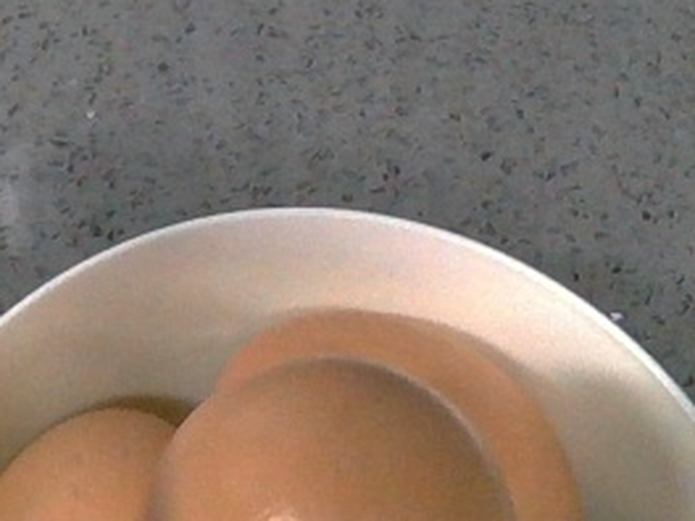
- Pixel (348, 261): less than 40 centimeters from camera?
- yes
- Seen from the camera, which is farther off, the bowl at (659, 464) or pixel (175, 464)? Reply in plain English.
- Between the bowl at (659, 464) and pixel (175, 464), the greater distance from the camera belongs to the bowl at (659, 464).
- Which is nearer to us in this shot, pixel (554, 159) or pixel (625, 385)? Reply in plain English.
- Measured from the camera, the closer of pixel (554, 159) and pixel (625, 385) is pixel (625, 385).
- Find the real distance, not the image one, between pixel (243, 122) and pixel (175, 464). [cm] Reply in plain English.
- The direct distance between pixel (243, 122) and pixel (175, 464) works out to 13.6 centimeters.
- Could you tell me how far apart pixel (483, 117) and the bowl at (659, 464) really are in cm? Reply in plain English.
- As the crow flies, pixel (483, 117) to the bowl at (659, 464) is 10.7 centimeters.
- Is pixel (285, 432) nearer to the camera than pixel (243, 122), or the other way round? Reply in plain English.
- From the camera's viewpoint, the closer of pixel (243, 122) and pixel (285, 432) is pixel (285, 432).
